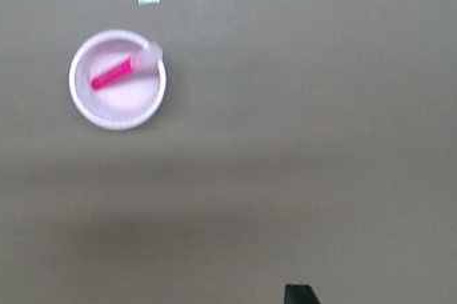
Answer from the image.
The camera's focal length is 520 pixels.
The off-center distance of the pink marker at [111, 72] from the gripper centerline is 1.9 in to the left.
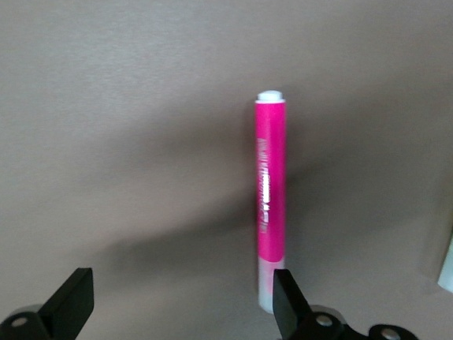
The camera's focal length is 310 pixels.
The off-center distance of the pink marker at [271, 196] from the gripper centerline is 1.9 in to the right.
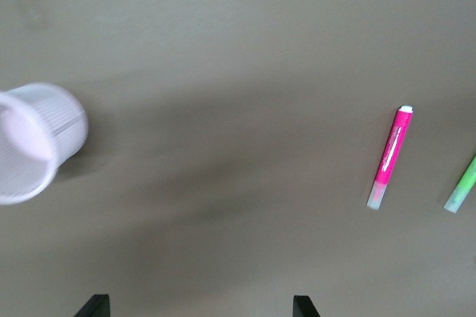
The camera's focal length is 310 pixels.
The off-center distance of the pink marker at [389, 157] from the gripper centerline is 8.4 in to the right.
